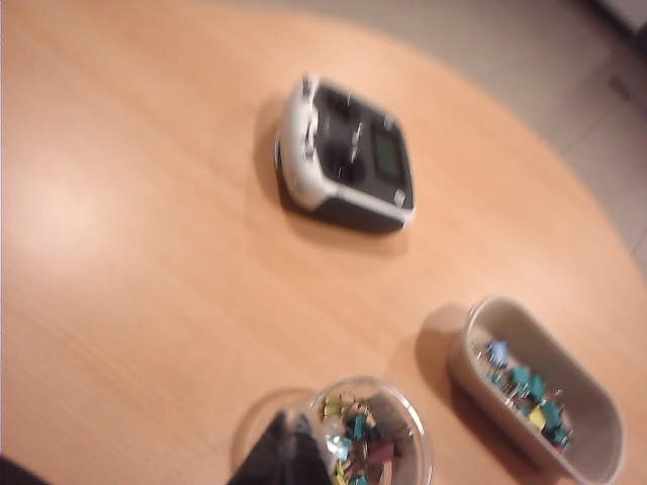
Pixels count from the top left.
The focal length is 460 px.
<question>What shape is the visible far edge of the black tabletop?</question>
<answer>Curved, but the tabletop is light wood-toned.</answer>
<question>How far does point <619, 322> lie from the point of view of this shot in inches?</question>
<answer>That's 24.1 inches.</answer>
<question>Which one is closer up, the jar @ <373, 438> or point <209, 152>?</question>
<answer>The jar @ <373, 438> is closest.</answer>
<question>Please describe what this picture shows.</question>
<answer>A slightly blurred view shows a wood-toned table holding a white and black controller, a clear round container and a beige oblong container, both with small colourful clips inside.</answer>
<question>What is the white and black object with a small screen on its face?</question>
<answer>It is a handheld remote controller.</answer>
